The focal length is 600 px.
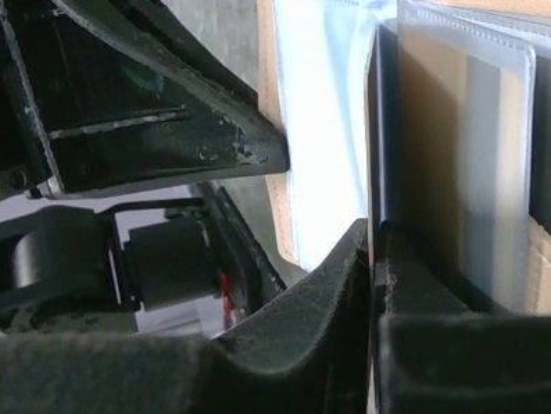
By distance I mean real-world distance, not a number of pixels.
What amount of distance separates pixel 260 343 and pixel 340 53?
0.330 ft

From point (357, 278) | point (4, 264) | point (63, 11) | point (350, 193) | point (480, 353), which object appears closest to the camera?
point (480, 353)

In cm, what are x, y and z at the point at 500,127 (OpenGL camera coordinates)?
(3.8, 1.3, -9.6)

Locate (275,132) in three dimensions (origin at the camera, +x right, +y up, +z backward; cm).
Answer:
(0.1, 2.5, -20.6)

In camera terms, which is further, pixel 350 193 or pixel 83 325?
pixel 83 325

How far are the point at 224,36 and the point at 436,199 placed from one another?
0.268 meters

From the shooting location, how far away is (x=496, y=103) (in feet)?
0.318

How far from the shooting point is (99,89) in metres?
0.219

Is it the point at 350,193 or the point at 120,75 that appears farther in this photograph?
the point at 120,75

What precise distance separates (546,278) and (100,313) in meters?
0.371

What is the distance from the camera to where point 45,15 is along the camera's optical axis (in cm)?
21.2

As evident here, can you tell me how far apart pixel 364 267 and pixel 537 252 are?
0.033 metres

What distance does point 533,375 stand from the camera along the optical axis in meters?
0.031

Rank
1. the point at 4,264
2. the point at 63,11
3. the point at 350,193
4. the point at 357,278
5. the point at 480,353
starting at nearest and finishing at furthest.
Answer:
the point at 480,353, the point at 357,278, the point at 350,193, the point at 63,11, the point at 4,264

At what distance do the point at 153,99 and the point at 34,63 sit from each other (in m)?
0.038

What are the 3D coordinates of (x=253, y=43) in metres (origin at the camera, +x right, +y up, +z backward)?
(-0.010, 0.080, -0.298)

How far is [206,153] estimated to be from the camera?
21.6 cm

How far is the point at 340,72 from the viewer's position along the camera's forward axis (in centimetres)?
16.2

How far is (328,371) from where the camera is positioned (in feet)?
0.218

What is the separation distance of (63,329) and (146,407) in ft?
1.356

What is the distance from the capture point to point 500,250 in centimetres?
10.3

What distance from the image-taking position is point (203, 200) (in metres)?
0.498

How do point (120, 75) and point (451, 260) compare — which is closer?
point (451, 260)
